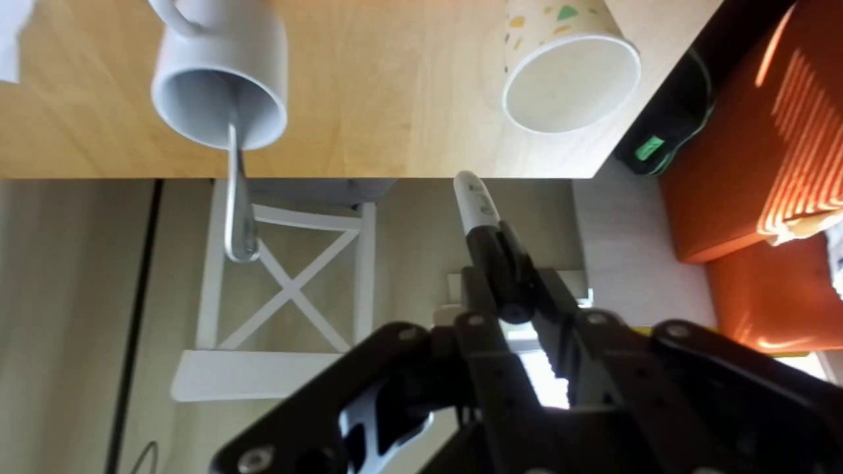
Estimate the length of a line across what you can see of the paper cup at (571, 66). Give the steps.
Actual size ≈ 8.5 cm
Opposite edges: (504, 66), (640, 66)
Apparent size = 640 - 504 = 136 px
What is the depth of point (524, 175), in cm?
59.0
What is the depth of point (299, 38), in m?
0.387
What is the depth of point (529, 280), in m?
0.165
